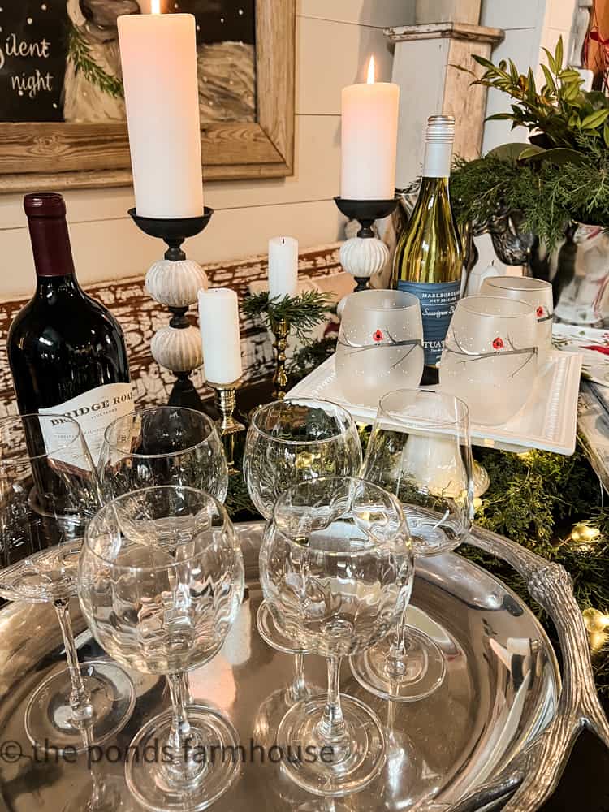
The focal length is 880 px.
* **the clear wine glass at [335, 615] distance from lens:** 24.0 inches
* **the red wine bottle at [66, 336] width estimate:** 3.9 inches
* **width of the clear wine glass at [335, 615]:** 3.5 inches
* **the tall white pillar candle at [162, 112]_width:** 2.5 inches
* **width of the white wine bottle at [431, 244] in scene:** 2.8 inches
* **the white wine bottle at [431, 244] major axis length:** 11.8 inches
